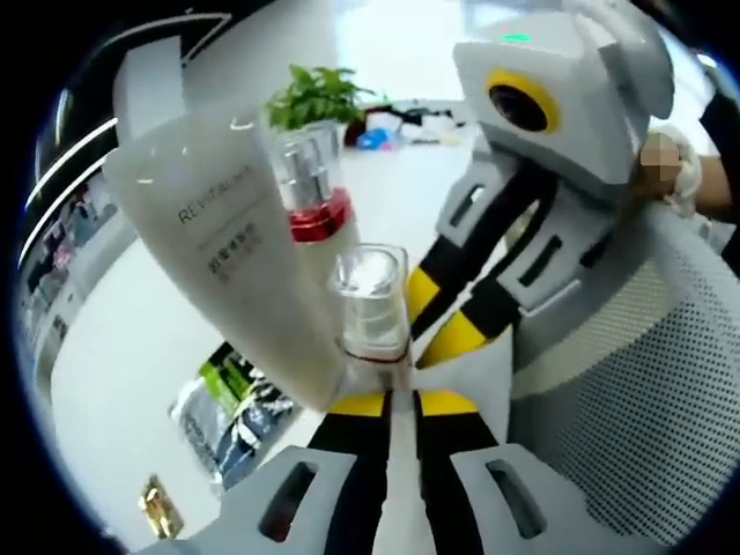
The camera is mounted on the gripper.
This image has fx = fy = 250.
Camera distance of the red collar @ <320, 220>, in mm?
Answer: 105 millimeters.
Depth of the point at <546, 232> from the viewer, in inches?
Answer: 3.5 inches.
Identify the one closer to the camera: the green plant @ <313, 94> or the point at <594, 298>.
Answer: The point at <594, 298>.
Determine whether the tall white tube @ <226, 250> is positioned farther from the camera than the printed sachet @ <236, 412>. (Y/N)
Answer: N.
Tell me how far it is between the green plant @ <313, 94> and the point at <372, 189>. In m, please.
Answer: 0.545 meters.
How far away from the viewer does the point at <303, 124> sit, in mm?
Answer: 631 millimeters.
